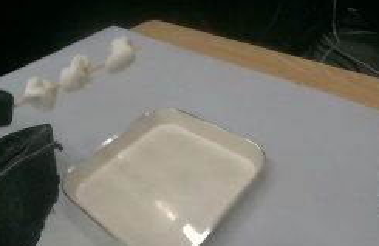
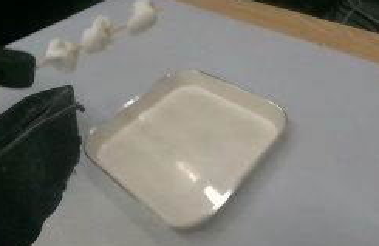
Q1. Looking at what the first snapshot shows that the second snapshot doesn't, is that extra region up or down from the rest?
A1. up

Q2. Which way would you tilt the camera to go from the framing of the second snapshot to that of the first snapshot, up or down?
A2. up

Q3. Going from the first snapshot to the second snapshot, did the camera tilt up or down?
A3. down

